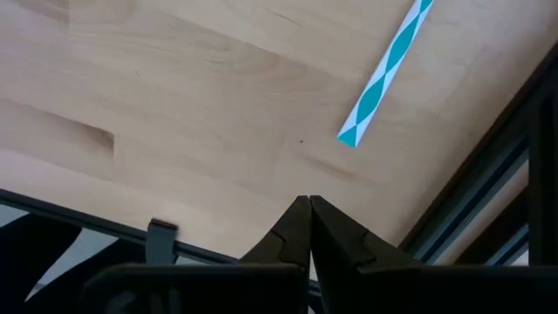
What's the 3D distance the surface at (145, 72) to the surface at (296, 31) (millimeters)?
Approximately 104 millimeters.

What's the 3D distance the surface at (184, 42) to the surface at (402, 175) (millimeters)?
Approximately 180 millimeters.

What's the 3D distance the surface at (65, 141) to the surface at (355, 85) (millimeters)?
Approximately 221 millimeters.

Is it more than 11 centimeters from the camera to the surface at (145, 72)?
yep

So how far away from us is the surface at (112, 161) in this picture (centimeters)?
I'd say 22.4 centimeters.

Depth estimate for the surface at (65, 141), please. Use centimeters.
Close to 21.7 centimeters.

